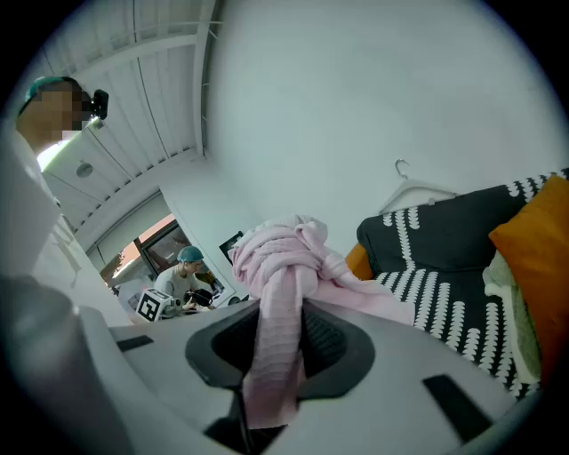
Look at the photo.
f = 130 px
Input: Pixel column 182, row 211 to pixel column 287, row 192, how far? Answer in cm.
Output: 162 centimetres
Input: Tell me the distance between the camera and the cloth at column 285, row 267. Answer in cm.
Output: 11 centimetres
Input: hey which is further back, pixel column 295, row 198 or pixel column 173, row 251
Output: Pixel column 173, row 251
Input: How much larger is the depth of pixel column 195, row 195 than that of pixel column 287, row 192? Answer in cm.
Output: 66 centimetres
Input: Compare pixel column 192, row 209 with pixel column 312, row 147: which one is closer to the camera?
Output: Pixel column 312, row 147
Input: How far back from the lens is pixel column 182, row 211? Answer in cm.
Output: 169 centimetres
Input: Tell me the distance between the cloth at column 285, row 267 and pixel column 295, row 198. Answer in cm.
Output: 104 centimetres
